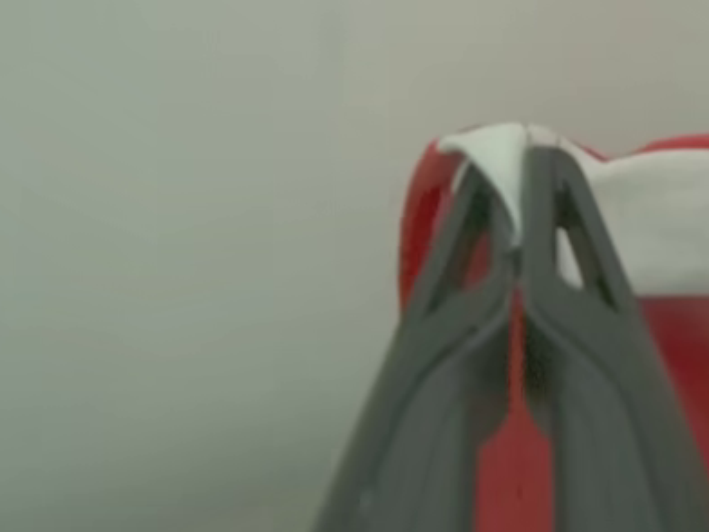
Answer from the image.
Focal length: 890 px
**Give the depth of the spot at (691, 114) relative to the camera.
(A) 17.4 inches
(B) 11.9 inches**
A

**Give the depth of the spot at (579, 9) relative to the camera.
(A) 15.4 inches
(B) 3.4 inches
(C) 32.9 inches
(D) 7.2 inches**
A

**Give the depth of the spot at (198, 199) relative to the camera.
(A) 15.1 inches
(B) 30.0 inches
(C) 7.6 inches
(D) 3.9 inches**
A

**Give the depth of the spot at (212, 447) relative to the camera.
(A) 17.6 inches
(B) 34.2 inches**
A

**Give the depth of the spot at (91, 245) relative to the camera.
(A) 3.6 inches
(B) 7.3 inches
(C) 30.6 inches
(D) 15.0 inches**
D

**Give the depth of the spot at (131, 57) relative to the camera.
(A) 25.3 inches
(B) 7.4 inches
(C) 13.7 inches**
C

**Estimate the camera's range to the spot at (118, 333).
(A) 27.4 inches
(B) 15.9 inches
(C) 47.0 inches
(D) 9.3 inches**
B

